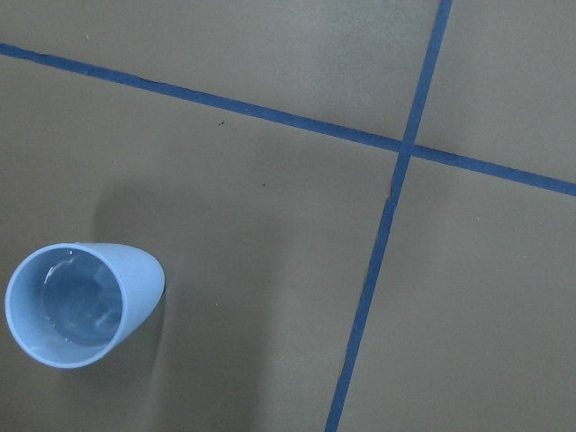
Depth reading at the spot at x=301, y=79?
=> 0.357 m
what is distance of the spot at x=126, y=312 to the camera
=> 0.261 m
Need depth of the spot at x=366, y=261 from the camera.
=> 0.355 m
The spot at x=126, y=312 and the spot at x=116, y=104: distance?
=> 0.196 m
